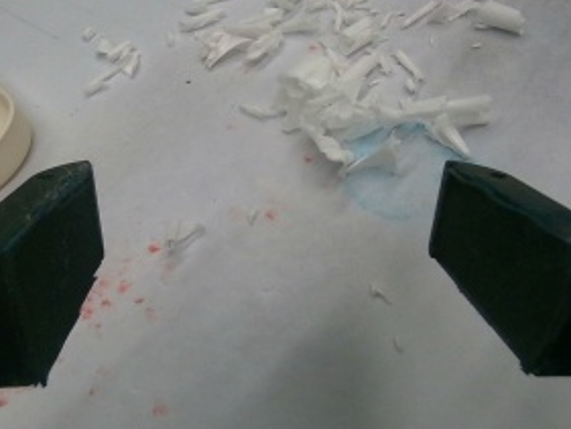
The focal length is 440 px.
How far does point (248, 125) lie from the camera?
19.2 centimetres

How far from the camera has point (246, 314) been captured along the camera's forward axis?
0.14m

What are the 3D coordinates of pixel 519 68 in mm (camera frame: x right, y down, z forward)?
(93, -59, 185)

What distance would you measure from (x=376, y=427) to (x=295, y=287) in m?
0.05

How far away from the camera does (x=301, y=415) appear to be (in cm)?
12.2

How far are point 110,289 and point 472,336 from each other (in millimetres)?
119

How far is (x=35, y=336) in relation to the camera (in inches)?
2.78

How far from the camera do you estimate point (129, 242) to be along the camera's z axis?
0.17 meters

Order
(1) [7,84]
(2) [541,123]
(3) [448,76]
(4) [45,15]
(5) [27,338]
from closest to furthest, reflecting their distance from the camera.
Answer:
(5) [27,338], (2) [541,123], (3) [448,76], (1) [7,84], (4) [45,15]

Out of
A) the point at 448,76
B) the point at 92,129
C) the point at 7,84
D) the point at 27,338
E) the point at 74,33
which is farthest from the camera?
the point at 74,33

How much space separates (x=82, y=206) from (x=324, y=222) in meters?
0.09

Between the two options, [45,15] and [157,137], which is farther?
[45,15]

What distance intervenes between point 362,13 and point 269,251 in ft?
0.46

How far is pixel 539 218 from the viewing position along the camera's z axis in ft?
0.26

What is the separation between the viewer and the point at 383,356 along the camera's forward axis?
5.07 inches

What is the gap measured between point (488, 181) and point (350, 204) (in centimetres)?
7.0

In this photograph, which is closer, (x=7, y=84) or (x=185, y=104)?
(x=185, y=104)

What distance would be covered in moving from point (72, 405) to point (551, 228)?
137 mm

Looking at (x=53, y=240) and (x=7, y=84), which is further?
(x=7, y=84)

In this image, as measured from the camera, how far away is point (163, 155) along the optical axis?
7.49 inches

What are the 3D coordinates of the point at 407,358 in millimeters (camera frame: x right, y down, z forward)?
(34, 41, 128)

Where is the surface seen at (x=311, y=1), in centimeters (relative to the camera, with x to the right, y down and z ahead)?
(1.4, -11.6, 24.0)

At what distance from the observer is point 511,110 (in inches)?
6.83
